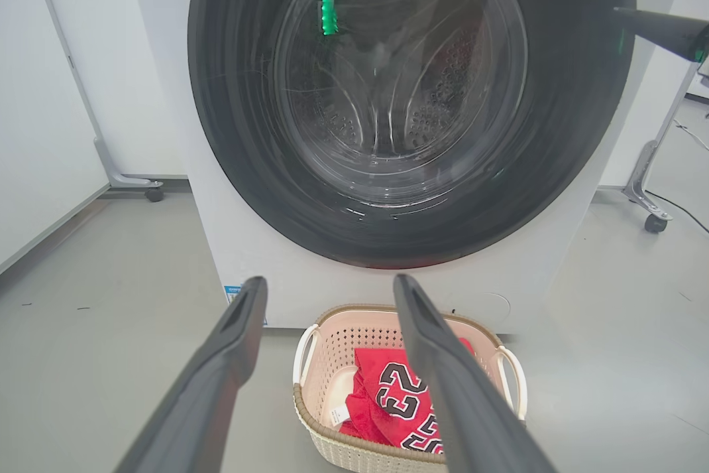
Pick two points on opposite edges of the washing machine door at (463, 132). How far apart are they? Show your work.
Physical span ≈ 45.8 cm
Endpoints: (204, 132), (604, 132)
Apparent span = 604 - 204 = 400 px
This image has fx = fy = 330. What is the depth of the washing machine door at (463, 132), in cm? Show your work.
Distance = focal length * physical span / apparent span = 330 * 45.8 / 400 = 37.8 cm
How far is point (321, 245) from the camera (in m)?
0.48
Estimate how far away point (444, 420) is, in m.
0.07
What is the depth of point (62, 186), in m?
0.94
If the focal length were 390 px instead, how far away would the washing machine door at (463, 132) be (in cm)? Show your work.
Distance = focal length * physical span / apparent span = 390 * 45.8 / 400 = 44.7 cm
